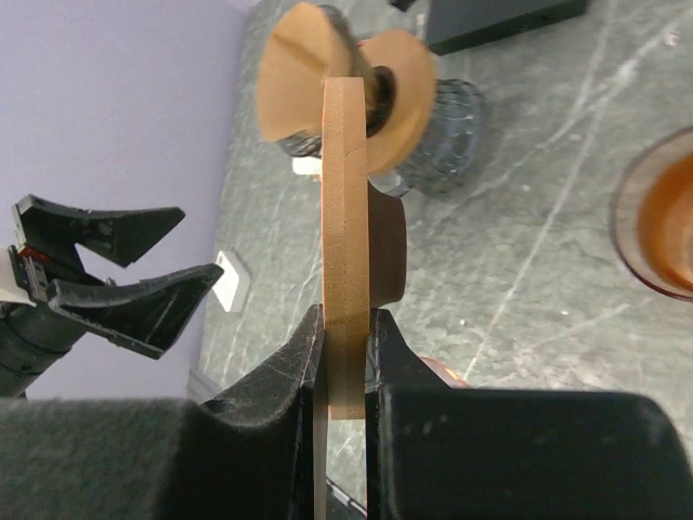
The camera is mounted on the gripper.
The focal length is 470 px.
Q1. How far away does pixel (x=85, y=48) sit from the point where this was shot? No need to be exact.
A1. 79 cm.

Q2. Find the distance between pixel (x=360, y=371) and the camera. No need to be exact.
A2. 12 cm.

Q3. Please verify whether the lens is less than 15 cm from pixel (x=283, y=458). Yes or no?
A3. Yes.

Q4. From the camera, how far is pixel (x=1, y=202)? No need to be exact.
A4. 74 cm.

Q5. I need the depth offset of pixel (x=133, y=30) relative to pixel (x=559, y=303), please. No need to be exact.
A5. 47 cm.

